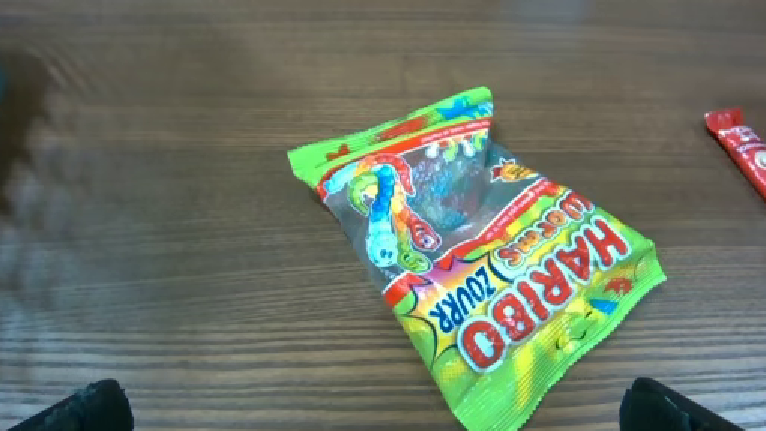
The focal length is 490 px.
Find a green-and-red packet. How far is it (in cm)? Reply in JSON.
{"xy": [511, 271], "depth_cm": 24.1}
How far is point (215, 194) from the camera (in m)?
0.285
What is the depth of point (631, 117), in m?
0.363
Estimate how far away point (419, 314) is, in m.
0.231
